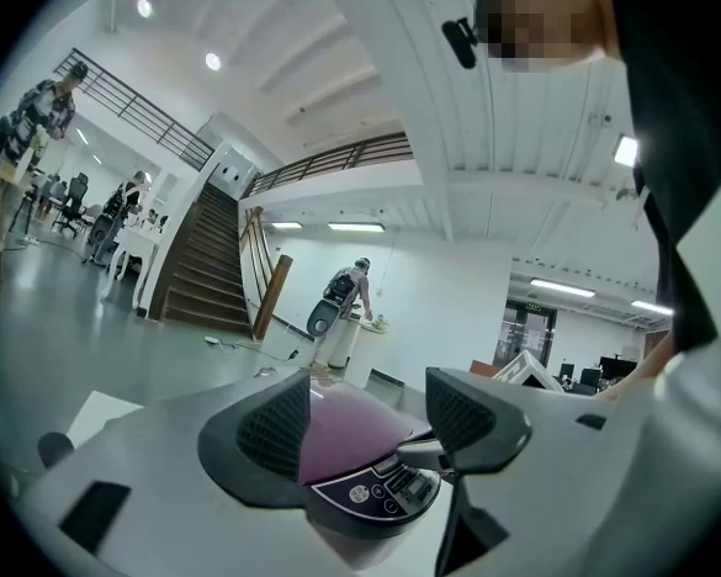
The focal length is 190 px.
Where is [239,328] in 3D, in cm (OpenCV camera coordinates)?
(-167.5, 56.3, 232.2)

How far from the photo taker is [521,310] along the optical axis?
380.8 centimetres

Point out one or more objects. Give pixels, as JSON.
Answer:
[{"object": "cooker", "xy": [346, 432]}]

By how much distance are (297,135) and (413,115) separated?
21.845ft

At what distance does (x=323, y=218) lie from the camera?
392.4 centimetres

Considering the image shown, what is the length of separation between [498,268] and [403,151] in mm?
2207

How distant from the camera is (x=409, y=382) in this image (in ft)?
8.22

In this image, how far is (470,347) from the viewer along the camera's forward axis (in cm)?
224.6

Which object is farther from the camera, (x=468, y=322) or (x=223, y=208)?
(x=223, y=208)

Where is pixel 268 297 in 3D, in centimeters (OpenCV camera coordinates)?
(-129.3, 13.4, 246.6)

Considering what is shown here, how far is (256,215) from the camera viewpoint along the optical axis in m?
3.72

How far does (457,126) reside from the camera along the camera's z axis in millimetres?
1159

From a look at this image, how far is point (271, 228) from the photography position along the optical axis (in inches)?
208.65

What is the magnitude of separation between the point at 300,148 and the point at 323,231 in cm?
434.9

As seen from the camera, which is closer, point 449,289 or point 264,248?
point 449,289

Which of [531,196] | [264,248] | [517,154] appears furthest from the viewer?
[264,248]

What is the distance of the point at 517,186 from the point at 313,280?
372.9 centimetres

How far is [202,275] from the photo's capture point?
2.32 m
